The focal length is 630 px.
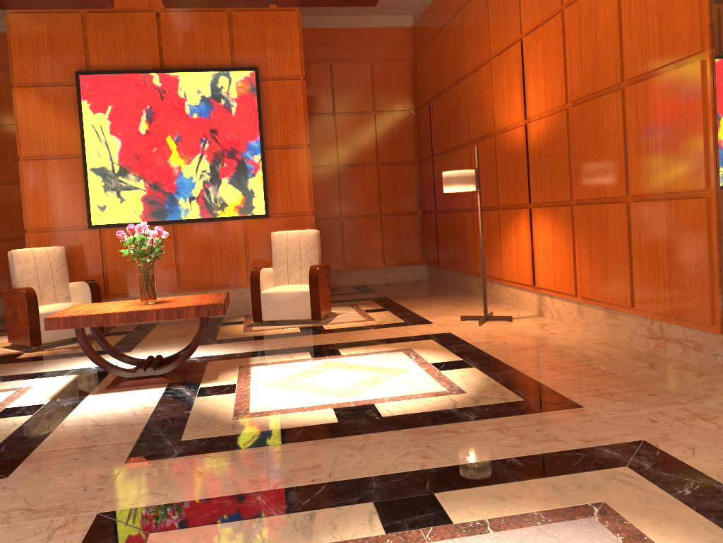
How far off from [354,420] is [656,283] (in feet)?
7.51

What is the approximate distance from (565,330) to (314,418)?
2.76 m

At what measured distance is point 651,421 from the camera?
2988 millimetres

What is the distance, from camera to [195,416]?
11.6 ft

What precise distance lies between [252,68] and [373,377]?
14.5ft

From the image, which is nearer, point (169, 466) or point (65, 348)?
point (169, 466)

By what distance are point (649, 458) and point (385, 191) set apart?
7491 millimetres

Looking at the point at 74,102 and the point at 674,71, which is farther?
the point at 74,102

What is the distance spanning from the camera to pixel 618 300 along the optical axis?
15.2 ft

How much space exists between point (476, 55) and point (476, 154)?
1822mm

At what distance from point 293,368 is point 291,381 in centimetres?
36

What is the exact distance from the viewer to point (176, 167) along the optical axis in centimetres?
711

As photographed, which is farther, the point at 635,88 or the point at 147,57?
the point at 147,57

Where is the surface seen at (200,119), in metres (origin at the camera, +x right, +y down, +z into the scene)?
(-1.84, -1.45, 7.14)

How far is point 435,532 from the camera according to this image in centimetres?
209

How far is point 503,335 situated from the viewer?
5242 millimetres

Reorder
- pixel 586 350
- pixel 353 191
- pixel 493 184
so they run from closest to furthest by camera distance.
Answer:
pixel 586 350 → pixel 493 184 → pixel 353 191

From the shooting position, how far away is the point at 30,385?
4542 mm

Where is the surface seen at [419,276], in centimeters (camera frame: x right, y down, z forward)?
(92, 49, 1001)

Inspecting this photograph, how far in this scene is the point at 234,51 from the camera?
7238 millimetres

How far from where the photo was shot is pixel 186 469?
9.10 ft

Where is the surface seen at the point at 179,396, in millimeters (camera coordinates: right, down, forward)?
(-1159, 954, 3989)

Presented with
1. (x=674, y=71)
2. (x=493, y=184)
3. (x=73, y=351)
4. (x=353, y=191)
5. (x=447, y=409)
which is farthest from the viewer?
(x=353, y=191)
